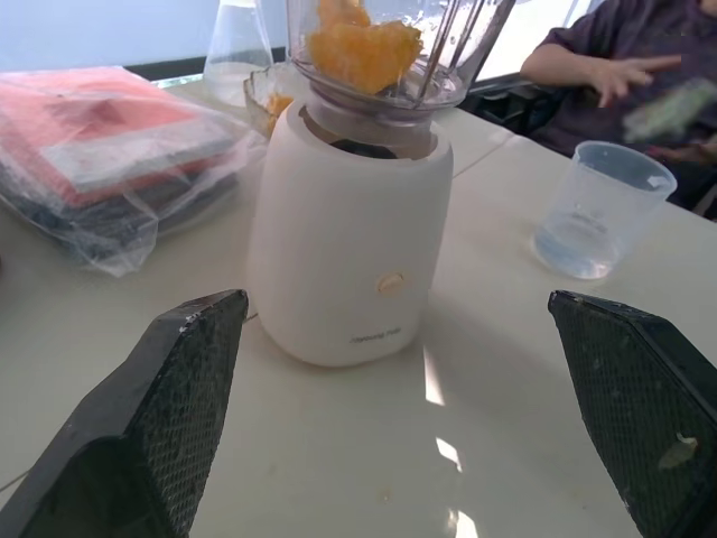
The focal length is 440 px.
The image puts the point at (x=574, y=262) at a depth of 456 millimetres.
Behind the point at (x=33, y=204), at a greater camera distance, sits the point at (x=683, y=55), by 539 millimetres.
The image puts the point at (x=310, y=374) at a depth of 314 millimetres.
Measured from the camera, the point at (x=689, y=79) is 880 millimetres away.
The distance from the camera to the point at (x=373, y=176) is 243 millimetres.
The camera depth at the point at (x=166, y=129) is 405 millimetres.
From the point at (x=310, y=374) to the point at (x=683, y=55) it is 1028 millimetres.
